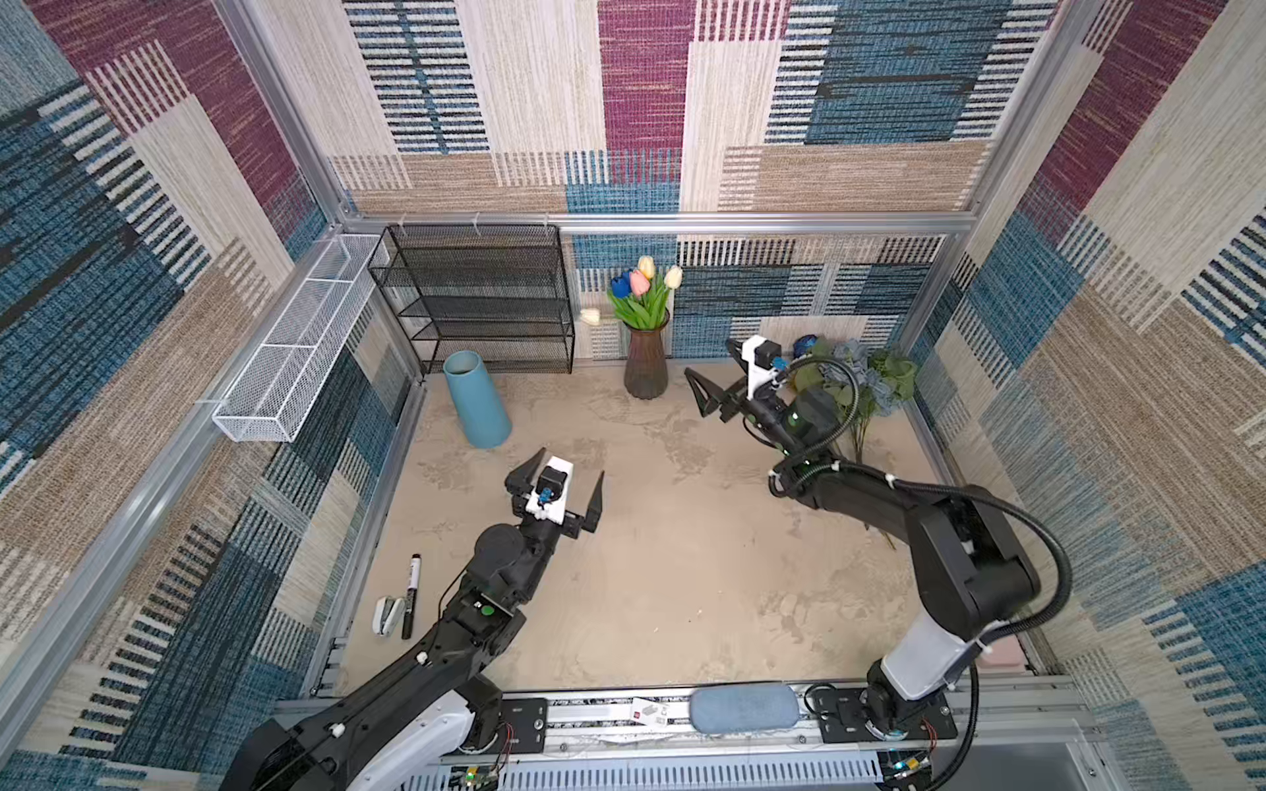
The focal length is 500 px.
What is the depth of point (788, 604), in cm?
86.8
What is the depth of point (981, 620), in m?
0.477
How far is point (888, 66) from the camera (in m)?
0.794
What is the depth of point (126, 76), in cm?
55.9
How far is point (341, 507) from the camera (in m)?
0.943
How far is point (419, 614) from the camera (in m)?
0.858
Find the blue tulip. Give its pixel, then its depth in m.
(620, 291), 0.959 m
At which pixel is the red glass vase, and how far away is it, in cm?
(645, 377), 113.8 cm
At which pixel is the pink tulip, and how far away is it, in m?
(641, 312), 0.994 m
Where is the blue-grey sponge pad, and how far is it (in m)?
(723, 706), 0.735 m
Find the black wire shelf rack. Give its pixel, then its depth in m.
(499, 294), 1.121 m
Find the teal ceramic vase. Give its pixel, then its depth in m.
(486, 422), 1.050 m
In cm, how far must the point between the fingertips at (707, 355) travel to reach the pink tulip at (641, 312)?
23.4
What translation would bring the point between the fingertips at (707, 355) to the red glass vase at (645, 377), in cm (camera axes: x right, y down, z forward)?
-9.5, 1.4, 32.4
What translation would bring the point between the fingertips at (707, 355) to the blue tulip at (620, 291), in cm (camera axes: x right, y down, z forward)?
-14.7, -13.9, 14.5
